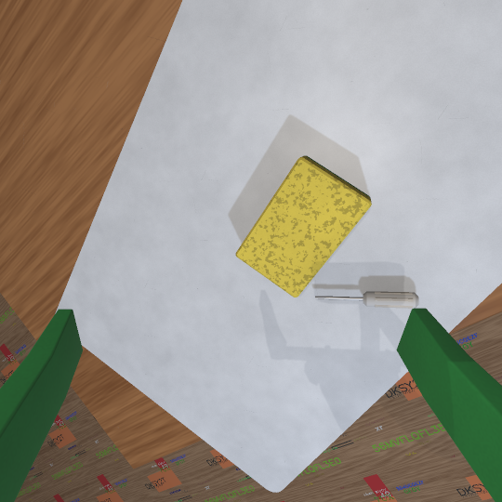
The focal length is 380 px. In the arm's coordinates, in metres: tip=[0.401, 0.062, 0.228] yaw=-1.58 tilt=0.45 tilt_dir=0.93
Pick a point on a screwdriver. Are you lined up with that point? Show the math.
Screwdriver: pixel (383, 299)
Where the gripper would land: (319, 199)
Error right in the image ≈ 0.063 m
Error up in the image ≈ -0.089 m
Image right, in the arm's axes = (cos(yaw), sin(yaw)) = (cos(-1.58), sin(-1.58)) = (-0.009, -1.000)
Image up, in the arm's axes = (-sin(yaw), cos(yaw)) = (1.000, -0.009)
Move = error right × image right + error up × image up = 0.063 × (-0.009, -1.000) + (-0.089) × (1.000, -0.009) = (-0.090, -0.062) m
Target = tip + move = (0.401, 0.062) + (-0.090, -0.062) = (0.311, 0.000) m
Distance to move = √((-0.090)² + (-0.062)²) = 0.109 m
Lined up (within 0.02 m)? 0.109 ≥ 0.02, so no
